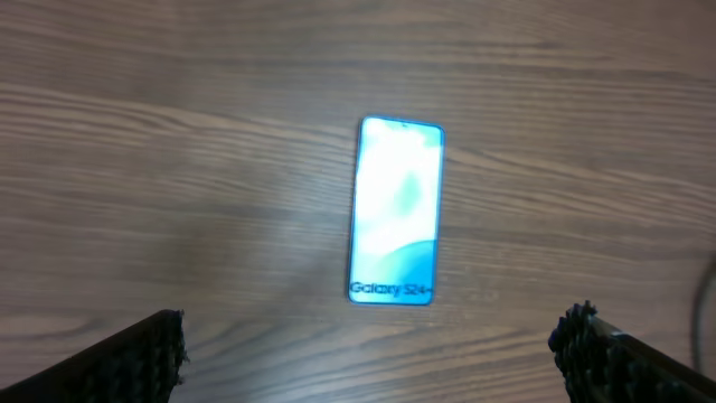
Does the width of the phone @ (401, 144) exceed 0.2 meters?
No
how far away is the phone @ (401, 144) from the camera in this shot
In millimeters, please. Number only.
314
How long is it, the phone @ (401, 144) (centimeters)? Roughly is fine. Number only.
16
